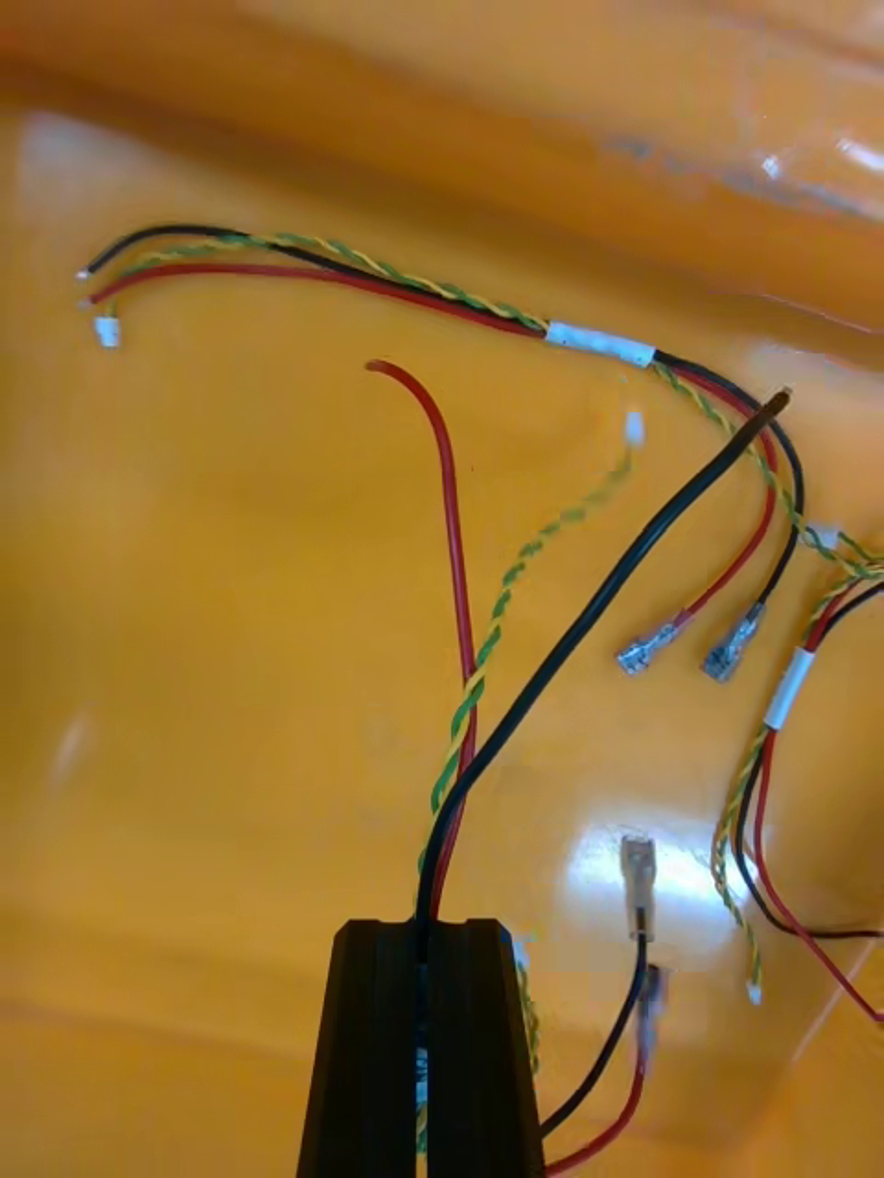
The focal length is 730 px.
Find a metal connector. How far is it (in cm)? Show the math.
Pixel: (722, 659)
Edge pixels: (713, 676), (757, 601)
Span in the image = sqrt((757 - 713)^2 + (676 - 601)^2) = 87 px
True span ≈ 2.2 cm
Distance = focal length * true span / span in the image = 730 * 2.2 / 87 = 18.5 cm
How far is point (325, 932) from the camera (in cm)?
22.4
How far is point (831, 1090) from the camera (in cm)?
23.0
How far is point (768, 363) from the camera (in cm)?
16.2
